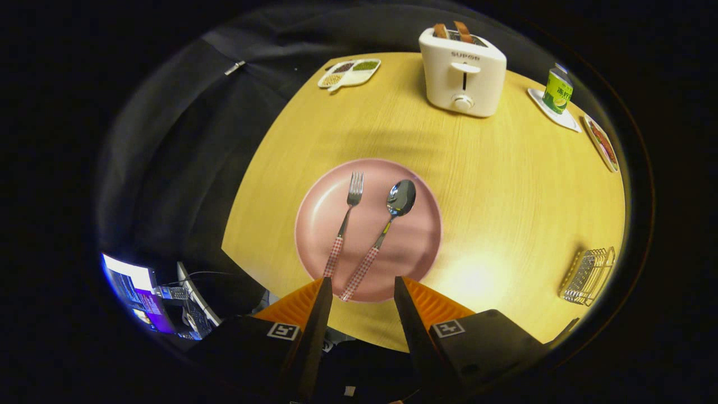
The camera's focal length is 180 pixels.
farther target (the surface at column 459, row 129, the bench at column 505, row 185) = the surface at column 459, row 129
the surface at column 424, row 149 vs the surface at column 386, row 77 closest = the surface at column 424, row 149
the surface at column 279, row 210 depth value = 34.3 cm
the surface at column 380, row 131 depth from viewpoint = 31.1 cm
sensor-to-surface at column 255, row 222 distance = 36.1 cm
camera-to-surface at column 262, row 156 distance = 41.4 cm
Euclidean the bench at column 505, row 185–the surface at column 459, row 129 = 13.6 cm
